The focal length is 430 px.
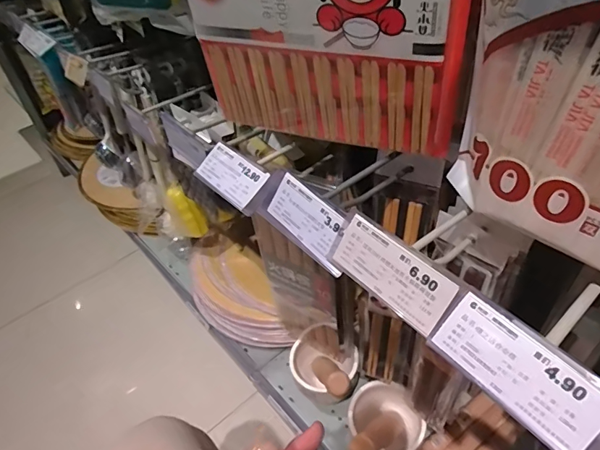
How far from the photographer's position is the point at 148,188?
919 mm

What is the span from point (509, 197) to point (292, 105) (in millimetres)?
210

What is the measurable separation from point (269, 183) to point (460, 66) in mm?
175

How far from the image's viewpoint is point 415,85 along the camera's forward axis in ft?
1.048

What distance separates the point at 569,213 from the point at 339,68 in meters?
0.196

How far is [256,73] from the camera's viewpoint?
0.383m

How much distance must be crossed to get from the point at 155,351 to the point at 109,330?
0.141 m

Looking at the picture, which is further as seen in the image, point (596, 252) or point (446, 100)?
point (446, 100)

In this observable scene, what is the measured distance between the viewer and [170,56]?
82.4 centimetres

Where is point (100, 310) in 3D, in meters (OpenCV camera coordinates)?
(-0.550, 0.236, 1.199)

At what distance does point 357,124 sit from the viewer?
373 mm

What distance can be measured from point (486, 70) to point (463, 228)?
143 mm

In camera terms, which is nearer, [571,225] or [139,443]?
[571,225]

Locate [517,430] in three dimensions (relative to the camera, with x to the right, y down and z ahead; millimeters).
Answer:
(336, 317, 656)

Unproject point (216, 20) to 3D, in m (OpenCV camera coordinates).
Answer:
(-0.068, -0.168, 0.356)

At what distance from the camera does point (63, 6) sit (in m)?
0.778

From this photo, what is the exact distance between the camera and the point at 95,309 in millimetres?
1187

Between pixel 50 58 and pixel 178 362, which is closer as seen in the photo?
pixel 50 58

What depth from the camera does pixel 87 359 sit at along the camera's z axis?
115.1 centimetres

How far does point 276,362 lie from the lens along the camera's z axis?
2.618 feet

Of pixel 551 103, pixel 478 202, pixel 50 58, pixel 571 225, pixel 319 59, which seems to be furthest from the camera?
pixel 50 58

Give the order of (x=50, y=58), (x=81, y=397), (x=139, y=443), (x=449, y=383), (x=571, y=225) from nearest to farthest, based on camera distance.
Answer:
(x=571, y=225) → (x=139, y=443) → (x=449, y=383) → (x=50, y=58) → (x=81, y=397)

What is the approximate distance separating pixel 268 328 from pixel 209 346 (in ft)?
1.513
